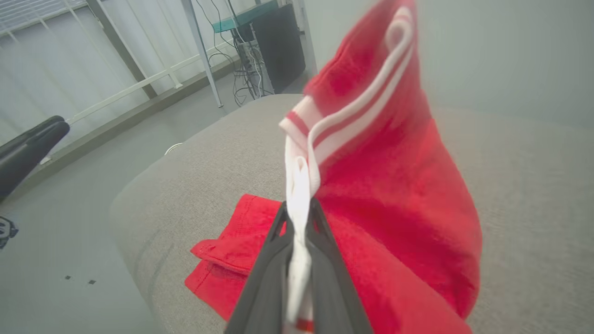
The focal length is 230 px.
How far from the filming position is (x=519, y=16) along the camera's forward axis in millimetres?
422

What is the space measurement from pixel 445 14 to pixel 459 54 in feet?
0.314

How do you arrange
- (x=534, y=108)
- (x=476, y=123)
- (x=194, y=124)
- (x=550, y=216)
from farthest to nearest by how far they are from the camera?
(x=194, y=124) > (x=534, y=108) > (x=476, y=123) > (x=550, y=216)

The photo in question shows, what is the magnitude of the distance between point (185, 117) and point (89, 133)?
2.461 feet

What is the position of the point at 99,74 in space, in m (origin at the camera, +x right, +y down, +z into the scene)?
(-1.395, -0.782, 1.565)

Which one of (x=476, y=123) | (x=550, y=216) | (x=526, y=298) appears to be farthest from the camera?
(x=476, y=123)

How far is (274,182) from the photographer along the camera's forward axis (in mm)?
324

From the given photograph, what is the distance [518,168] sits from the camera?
23.1 centimetres

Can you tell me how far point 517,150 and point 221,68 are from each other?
2.100 meters

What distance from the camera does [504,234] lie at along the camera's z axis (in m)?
0.188

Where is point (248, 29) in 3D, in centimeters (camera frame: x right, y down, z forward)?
(-25.5, -83.4, 121.0)

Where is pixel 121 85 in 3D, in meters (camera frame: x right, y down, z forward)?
(-1.302, -0.745, 1.667)

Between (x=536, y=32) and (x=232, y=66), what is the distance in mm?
2002

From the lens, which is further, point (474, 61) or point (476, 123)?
point (474, 61)

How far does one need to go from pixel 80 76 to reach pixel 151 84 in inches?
17.35

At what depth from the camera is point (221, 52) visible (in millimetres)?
1854

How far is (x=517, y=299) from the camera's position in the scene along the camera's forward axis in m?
0.155

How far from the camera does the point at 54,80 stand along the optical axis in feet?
4.739

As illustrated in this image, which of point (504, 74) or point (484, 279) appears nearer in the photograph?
point (484, 279)

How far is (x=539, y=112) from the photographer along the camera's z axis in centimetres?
48.9

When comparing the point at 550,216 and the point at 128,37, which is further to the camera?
the point at 128,37

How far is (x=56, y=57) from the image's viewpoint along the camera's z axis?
1.403 meters

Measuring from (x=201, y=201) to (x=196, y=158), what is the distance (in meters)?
0.148
